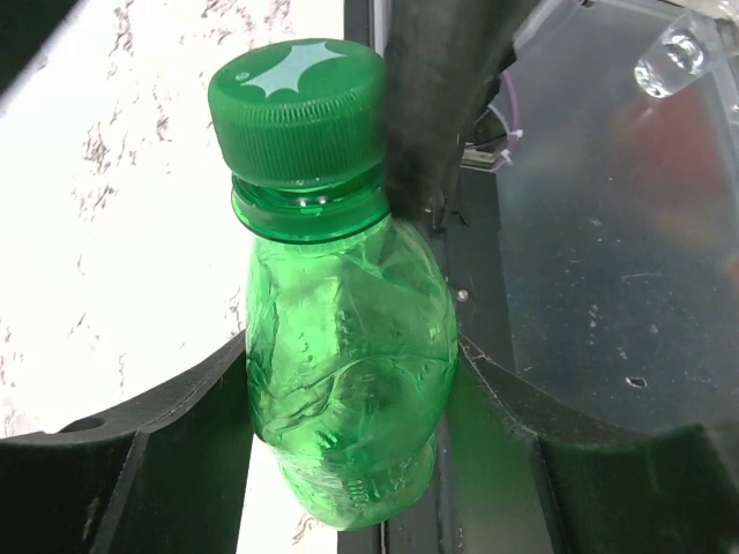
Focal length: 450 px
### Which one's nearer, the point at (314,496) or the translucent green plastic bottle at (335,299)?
The translucent green plastic bottle at (335,299).

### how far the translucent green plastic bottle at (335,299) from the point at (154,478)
4cm.

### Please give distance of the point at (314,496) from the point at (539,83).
55cm.

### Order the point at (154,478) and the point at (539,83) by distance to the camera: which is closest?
The point at (154,478).

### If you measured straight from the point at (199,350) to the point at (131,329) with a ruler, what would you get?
5cm.

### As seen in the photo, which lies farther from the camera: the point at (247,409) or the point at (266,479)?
The point at (266,479).

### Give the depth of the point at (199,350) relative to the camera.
34cm.

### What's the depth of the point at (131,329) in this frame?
33cm.

